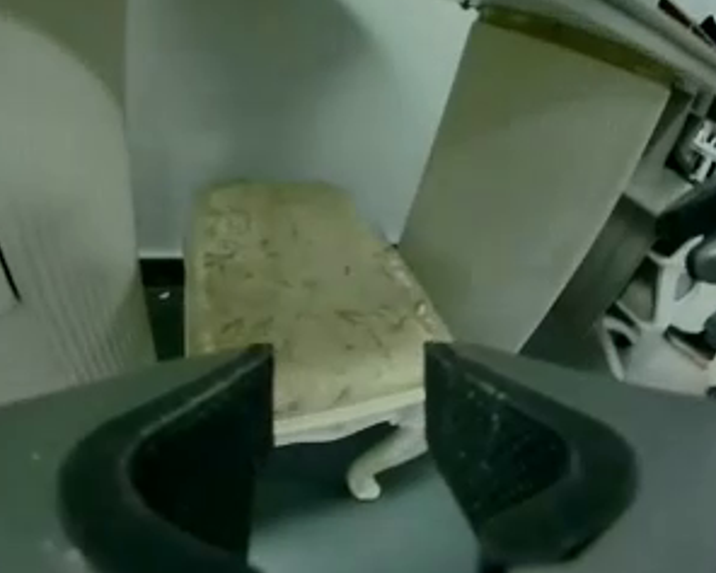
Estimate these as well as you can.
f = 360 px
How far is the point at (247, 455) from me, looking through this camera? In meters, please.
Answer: Approximately 0.105 m.
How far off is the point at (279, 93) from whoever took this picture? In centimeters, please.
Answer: Roughly 58.9 cm from the viewpoint.
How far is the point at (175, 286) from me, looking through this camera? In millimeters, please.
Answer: That's 761 mm.
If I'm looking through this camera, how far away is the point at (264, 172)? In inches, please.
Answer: Depth: 27.8 in.
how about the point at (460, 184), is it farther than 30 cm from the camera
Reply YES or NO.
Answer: YES.
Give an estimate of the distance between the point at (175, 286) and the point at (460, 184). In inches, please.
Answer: Around 24.7 in, point to point.
